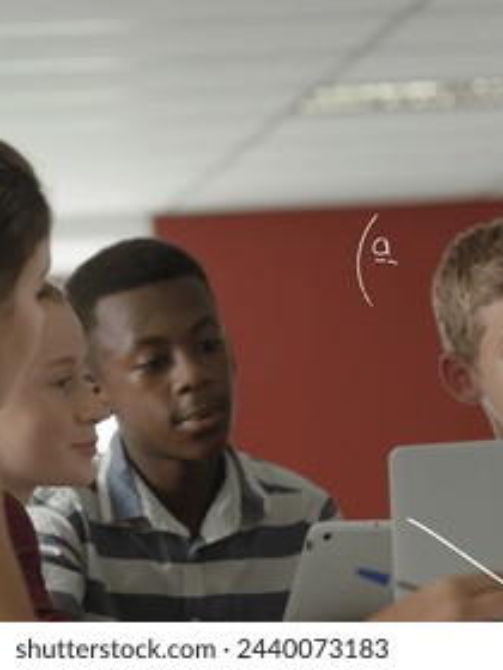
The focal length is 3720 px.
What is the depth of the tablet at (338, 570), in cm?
348.9
